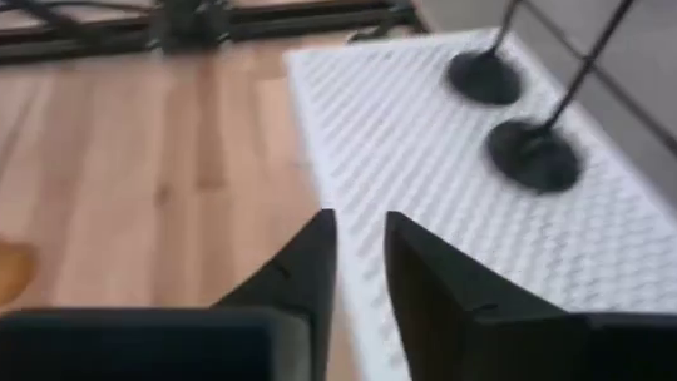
> Edge to edge, how wide is the shortest black holder at (532, 154)? Use centimetres.
6.4 centimeters
